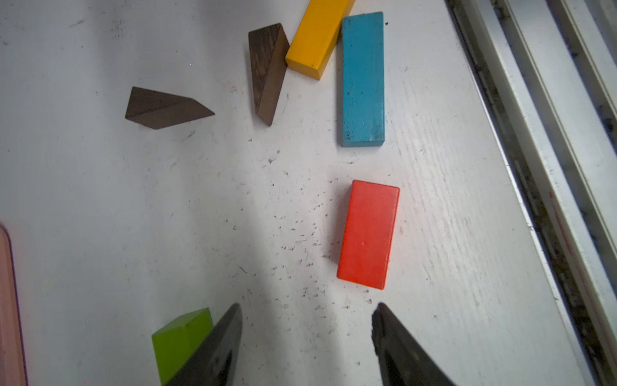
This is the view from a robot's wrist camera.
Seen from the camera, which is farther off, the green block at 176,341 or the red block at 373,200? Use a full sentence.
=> Comparing the red block at 373,200 and the green block at 176,341, the more distant object is the green block.
